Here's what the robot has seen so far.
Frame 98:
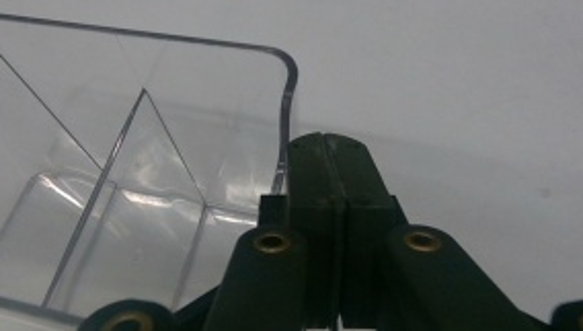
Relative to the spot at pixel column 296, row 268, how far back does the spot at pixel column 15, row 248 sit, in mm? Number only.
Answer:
118
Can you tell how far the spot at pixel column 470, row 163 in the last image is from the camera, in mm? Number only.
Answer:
193
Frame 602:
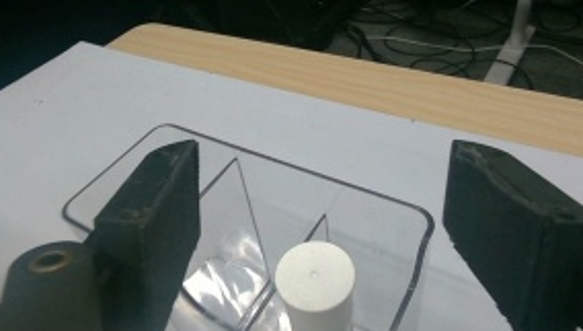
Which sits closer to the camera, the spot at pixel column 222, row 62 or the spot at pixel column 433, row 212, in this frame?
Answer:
spot at pixel column 433, row 212
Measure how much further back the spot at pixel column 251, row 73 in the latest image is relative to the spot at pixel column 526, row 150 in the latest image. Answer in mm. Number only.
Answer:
153
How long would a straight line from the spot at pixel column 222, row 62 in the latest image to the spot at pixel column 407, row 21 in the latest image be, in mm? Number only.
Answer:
1429
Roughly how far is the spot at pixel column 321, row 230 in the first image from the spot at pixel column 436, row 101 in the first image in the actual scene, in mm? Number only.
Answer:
149
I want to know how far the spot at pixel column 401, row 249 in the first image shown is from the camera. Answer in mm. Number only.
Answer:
71
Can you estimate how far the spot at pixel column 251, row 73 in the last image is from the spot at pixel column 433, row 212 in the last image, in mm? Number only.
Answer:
252
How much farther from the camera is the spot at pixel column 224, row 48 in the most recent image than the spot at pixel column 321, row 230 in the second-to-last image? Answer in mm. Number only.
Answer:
417
